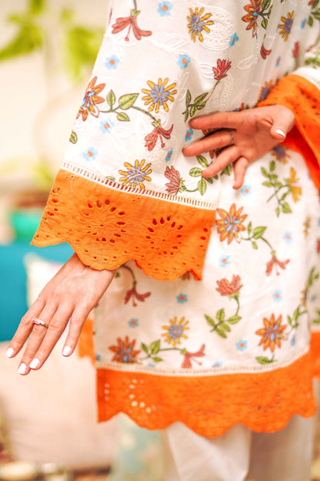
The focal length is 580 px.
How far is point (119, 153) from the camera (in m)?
0.853
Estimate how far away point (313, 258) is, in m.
1.083
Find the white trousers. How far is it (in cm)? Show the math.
Location: (238, 454)
Opposite edges: (165, 457), (311, 451)
Size in the image = sqrt((311 - 165)^2 + (457 - 451)^2) = 146 px
Physical size ≈ 26.0 cm
Depth = focal length * physical size / size in the image = 580 * 26.0 / 146 = 103.3 cm
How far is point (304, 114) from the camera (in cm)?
101.3
